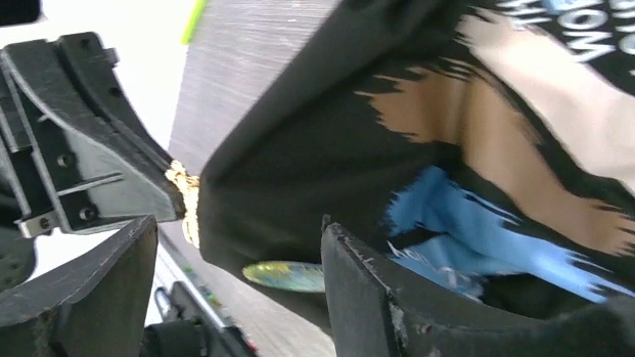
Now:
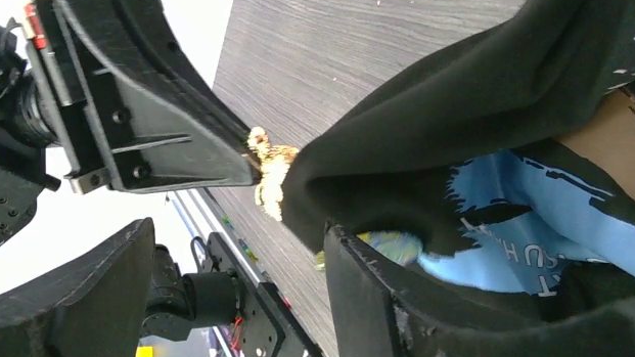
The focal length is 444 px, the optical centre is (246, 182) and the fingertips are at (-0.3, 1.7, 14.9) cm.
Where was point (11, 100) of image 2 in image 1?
out of view
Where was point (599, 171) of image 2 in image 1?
[501, 193]
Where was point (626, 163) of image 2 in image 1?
[522, 184]
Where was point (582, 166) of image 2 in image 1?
[487, 188]
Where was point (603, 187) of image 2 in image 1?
[507, 209]
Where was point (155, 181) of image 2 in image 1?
[100, 222]
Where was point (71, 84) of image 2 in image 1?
[16, 131]
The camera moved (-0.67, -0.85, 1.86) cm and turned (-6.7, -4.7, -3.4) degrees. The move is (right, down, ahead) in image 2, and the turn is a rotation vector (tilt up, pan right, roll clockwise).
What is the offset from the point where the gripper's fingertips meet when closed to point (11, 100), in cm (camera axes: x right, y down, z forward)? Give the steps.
Match in image 1: out of view, so can't triangulate
Estimated depth ≈ 27.0 cm
Right of the camera = (x - centre x) * depth / focal length = (11 - 246) * 27.0 / 444 = -14.3 cm
Down from the camera = (y - centre y) * depth / focal length = (100 - 182) * 27.0 / 444 = -5.0 cm
Offset = (right, down, depth) - fingertips = (-14.3, -5.0, 27.0) - (-0.3, 1.7, 14.9) = (-14.0, -6.7, 12.1) cm
Would closing now pinch that exact spot? no
